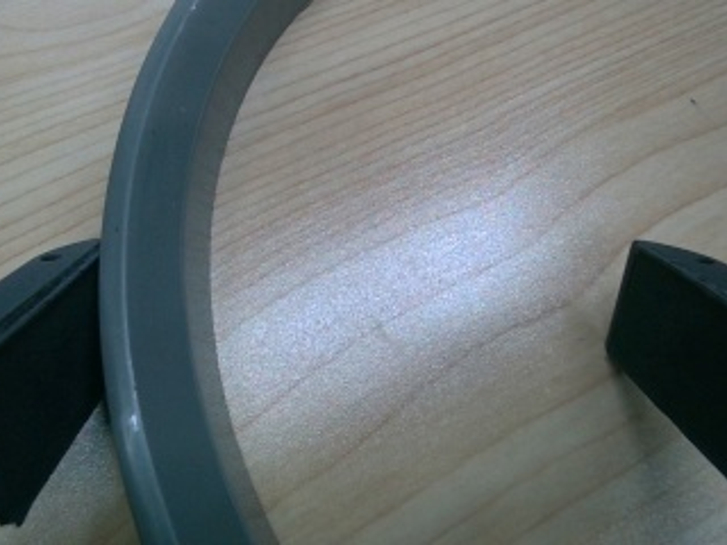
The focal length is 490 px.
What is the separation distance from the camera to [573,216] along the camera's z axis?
0.109 meters

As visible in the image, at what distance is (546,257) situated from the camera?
0.344 ft

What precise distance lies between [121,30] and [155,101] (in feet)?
0.164

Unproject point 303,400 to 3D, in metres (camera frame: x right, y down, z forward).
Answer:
(-0.011, 0.024, 0.091)

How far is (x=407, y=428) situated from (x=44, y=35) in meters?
0.127

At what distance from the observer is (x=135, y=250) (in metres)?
0.077

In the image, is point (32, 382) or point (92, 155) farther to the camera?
point (92, 155)

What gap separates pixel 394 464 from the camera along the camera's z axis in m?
0.088

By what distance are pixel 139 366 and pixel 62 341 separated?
1.1 centimetres

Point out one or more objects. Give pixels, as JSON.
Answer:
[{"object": "ring", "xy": [155, 298]}]

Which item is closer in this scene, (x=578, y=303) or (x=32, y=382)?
(x=32, y=382)

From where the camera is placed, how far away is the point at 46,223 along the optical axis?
0.327ft

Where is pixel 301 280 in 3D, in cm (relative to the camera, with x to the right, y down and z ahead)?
(-1.3, 0.2, 9.9)

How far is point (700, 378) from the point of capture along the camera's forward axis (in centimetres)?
7.2

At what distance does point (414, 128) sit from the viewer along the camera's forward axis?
11.5 cm

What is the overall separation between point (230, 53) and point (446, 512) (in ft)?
0.321

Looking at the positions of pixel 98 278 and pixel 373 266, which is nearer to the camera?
pixel 98 278

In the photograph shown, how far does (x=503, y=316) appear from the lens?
0.326ft
